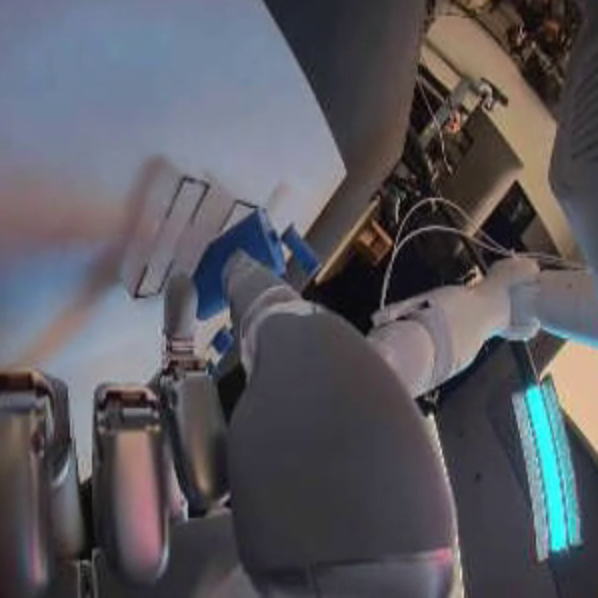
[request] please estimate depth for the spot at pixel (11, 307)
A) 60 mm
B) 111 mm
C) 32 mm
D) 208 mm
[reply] A
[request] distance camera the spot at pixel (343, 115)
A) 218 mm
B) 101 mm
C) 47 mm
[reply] A
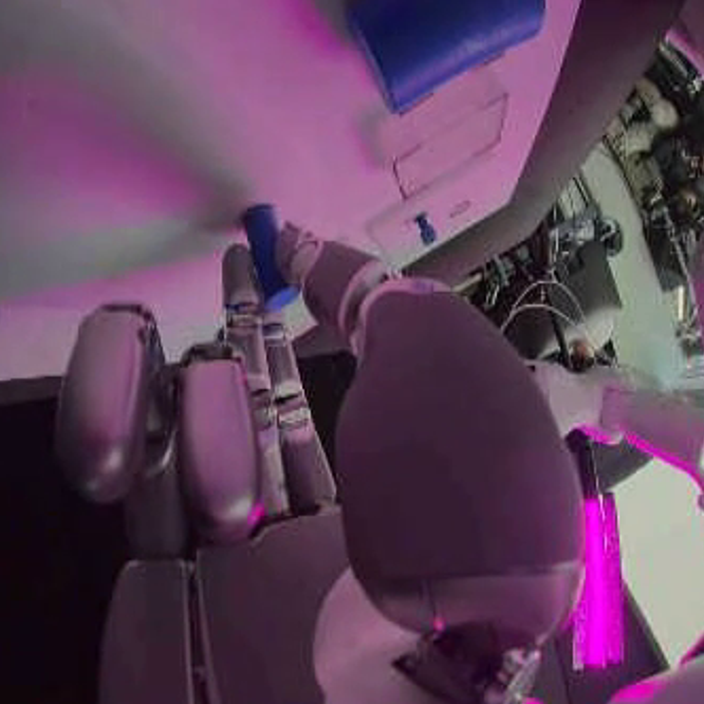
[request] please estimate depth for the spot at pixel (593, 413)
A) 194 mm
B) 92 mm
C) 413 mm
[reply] C
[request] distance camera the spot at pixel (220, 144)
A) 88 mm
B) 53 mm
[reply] A
